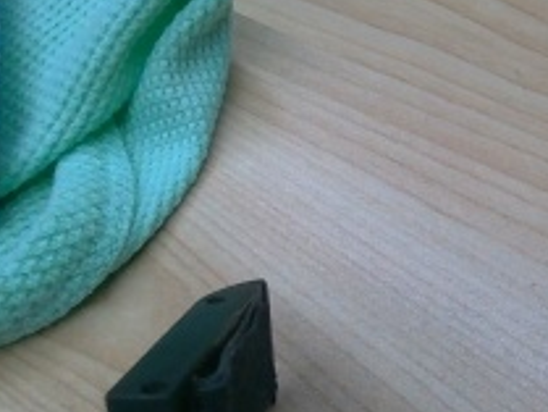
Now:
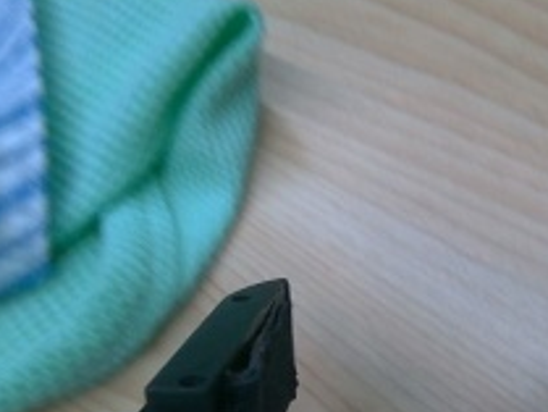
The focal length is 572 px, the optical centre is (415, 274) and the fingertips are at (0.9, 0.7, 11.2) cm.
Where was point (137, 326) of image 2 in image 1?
[85, 271]
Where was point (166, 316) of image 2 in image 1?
[117, 262]
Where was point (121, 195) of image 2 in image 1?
[79, 142]
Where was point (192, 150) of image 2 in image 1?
[157, 100]
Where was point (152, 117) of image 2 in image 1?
[116, 63]
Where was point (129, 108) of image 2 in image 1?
[92, 54]
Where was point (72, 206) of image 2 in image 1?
[25, 149]
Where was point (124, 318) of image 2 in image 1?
[71, 262]
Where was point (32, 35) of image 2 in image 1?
out of view
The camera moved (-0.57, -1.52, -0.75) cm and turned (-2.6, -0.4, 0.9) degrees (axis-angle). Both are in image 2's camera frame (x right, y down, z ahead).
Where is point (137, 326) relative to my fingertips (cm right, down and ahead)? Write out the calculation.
In image 1: (85, 271)
Lens distortion: small
Corrected for the turn = (85, 271) rotated by (2.6, 0.4, -0.9) degrees = (90, 250)
Parallax in y = 250 - 326 = -76 px
Pixels from centre = 250 - 274 = -24 px
Depth = (focal length * move down - pixels from centre * move ahead) / parallax = (572 * (-1.52) - (-24) * (-0.75)) / (-76) = (-869.44 - 18) / (-76) = -887.44 / (-76) = 11.7 cm
Right of the camera = (x - centre x) * depth / focal length = (137 - 415) * 11.7 / 572 = -5.7 cm
Down from the camera = (y - centre y) * depth / focal length = (326 - 274) * 11.7 / 572 = 1.1 cm
From the fingertips = (right, down, depth) - fingertips = (-5.7, 1.1, 11.7) - (0.9, 0.7, 11.2) = (-6.6, 0.4, 0.5) cm
Between the fingers? no
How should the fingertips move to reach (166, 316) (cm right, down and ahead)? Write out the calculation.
In image 1: (117, 262)
Lens distortion: small
Corrected for the turn = (117, 262) rotated by (2.6, 0.4, -0.9) degrees = (121, 241)
Parallax in y = 241 - 316 = -75 px
Pixels from centre = 241 - 274 = -33 px
Depth = (focal length * move down - pixels from centre * move ahead) / parallax = (572 * (-1.52) - (-33) * (-0.75)) / (-75) = (-869.44 - 24.75) / (-75) = -894.19 / (-75) = 11.9 cm
Right of the camera = (x - centre x) * depth / focal length = (166 - 415) * 11.9 / 572 = -5.2 cm
Down from the camera = (y - centre y) * depth / focal length = (316 - 274) * 11.9 / 572 = 0.9 cm
From the fingertips = (right, down, depth) - fingertips = (-5.2, 0.9, 11.9) - (0.9, 0.7, 11.2) = (-6.1, 0.2, 0.7) cm
Between the fingers? no
